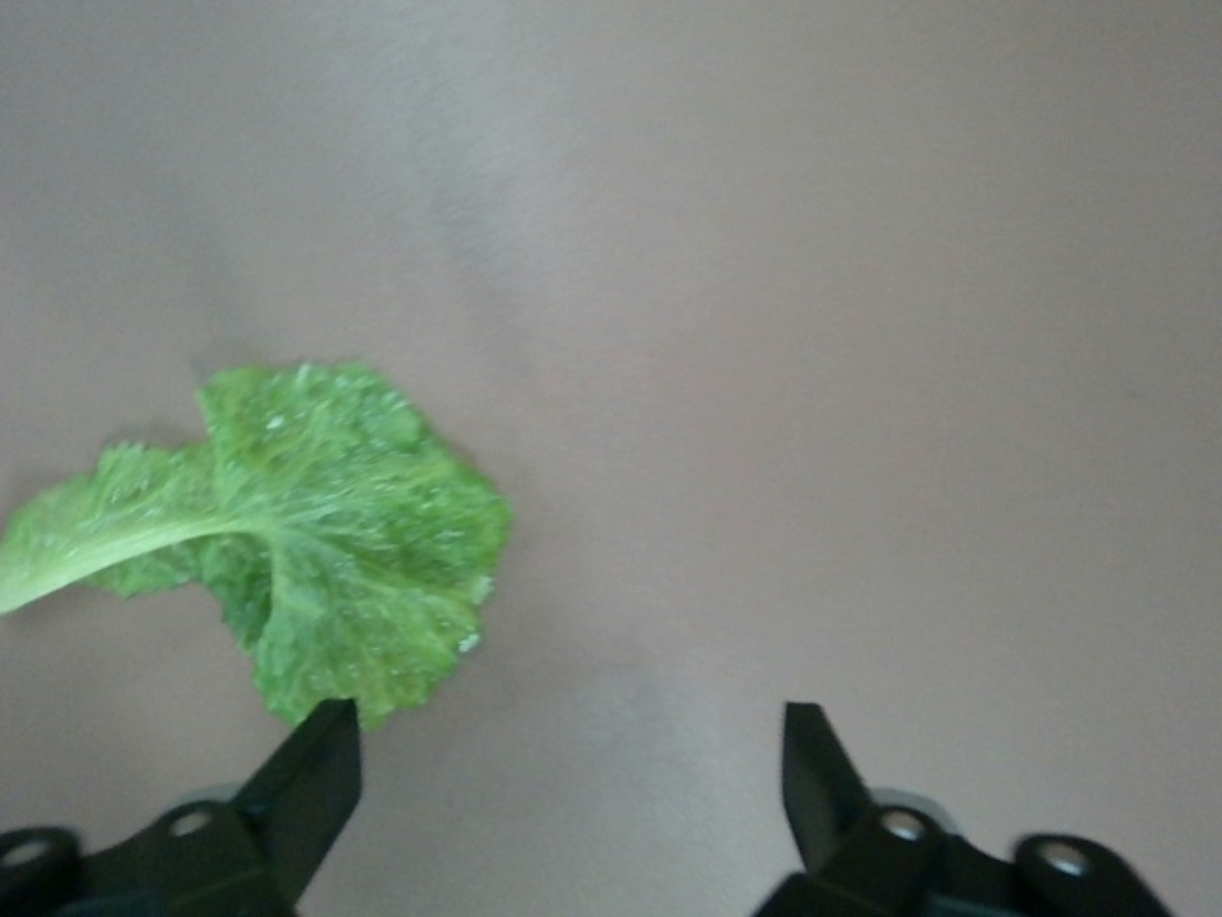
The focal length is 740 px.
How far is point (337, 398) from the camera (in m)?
0.27
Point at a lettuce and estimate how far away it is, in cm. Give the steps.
Location: (346, 543)
Edges: (100, 457), (480, 602)
Apparent size = √((480 − 100)² + (602 − 457)²) = 407 px
Actual size ≈ 14.0 cm
Distance = focal length × actual size ÷ apparent size = 740 × 14.0 ÷ 407 = 25.5 cm
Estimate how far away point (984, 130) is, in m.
0.30
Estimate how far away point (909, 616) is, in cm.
32.4
